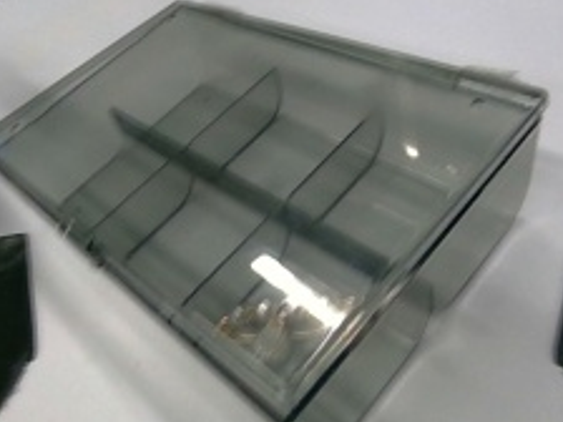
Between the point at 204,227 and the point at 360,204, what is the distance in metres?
0.067

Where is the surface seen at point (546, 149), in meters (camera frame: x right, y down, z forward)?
(0.104, -0.024, 0.224)

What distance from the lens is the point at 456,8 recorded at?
0.973 ft

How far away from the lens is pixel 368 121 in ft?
0.787

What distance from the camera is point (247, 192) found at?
9.09 inches

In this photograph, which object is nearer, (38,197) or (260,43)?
(38,197)

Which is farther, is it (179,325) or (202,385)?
(202,385)

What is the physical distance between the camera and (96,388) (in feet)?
0.655

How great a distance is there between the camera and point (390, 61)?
0.207m

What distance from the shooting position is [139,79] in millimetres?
273

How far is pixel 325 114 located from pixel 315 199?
0.049 m

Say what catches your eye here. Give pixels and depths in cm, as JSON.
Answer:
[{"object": "box", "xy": [260, 189], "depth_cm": 23.0}]

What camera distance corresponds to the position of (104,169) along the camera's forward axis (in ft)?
0.908

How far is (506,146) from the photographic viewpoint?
0.555ft

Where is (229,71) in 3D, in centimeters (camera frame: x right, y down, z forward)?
(-2.9, -7.6, 29.7)

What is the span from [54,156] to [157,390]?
128 millimetres

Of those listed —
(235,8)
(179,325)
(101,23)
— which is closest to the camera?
(179,325)

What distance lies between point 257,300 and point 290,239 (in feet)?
0.095
